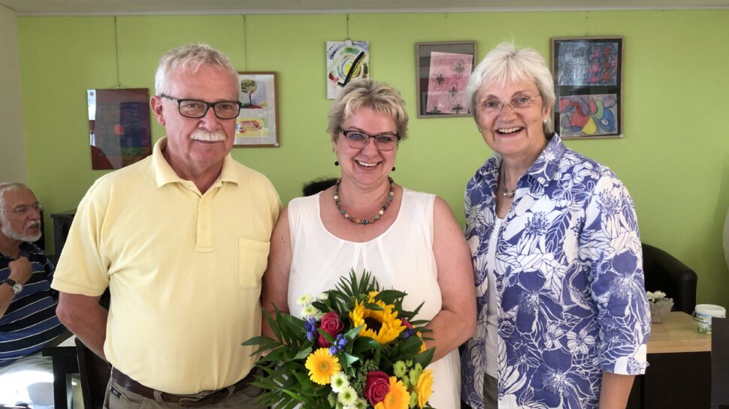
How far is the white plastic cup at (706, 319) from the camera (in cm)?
285.0
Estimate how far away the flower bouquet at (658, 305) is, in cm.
297.3
